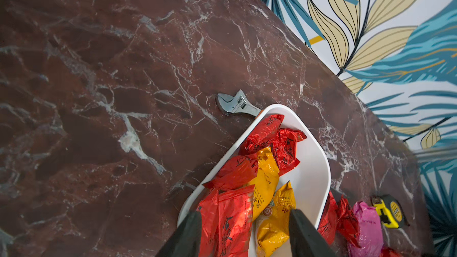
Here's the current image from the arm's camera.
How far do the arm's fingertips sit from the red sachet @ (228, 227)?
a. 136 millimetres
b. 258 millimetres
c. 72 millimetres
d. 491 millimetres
a
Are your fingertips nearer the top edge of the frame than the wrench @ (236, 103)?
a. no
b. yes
a
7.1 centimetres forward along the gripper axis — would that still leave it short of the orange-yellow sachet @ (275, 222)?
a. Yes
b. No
a
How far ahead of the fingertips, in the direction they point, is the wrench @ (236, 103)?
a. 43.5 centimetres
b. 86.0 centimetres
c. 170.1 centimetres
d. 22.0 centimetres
d
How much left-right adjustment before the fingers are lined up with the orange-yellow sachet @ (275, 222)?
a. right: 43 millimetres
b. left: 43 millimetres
a
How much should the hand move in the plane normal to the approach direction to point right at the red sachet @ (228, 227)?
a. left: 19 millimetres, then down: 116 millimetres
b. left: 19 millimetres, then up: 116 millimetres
a
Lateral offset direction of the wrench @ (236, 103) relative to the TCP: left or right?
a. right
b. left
b
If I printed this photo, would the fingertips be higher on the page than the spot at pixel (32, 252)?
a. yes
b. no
a
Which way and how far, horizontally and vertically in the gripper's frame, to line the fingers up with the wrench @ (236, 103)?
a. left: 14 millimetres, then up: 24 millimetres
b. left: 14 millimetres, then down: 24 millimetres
b
